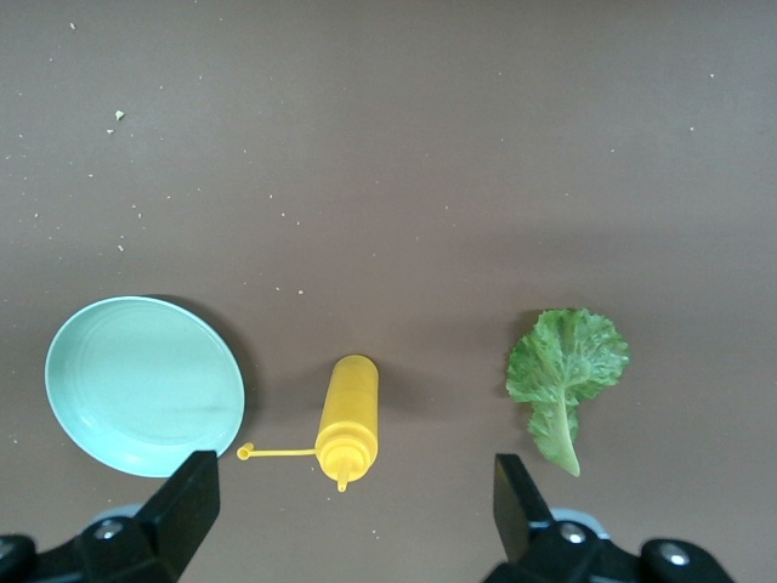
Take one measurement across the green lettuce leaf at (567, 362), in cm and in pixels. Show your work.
Actual size ≈ 14.0 cm
Edge pixels: (534, 437), (590, 312)
Apparent size = √((590 − 534)² + (437 − 312)²) = 137 px
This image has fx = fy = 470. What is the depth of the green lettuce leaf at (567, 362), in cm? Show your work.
Depth = focal length × actual size / apparent size = 470 × 14.0 / 137 = 48.0 cm
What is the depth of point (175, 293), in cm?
46.3
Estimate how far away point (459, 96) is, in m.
0.415
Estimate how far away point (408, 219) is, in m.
0.444
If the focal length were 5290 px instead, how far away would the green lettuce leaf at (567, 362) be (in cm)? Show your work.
Depth = focal length × actual size / apparent size = 5290 × 14.0 / 137 = 540.6 cm
